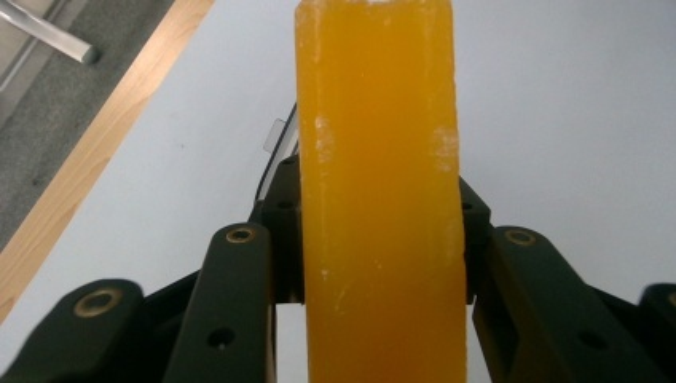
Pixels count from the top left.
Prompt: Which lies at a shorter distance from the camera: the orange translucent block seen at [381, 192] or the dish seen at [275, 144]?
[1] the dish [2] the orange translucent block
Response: [2] the orange translucent block

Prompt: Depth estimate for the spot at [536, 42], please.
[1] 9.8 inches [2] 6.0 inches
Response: [1] 9.8 inches

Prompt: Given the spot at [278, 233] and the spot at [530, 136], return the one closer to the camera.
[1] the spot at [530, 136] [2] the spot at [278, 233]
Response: [2] the spot at [278, 233]

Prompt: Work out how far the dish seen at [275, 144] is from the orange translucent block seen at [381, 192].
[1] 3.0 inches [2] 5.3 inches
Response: [2] 5.3 inches

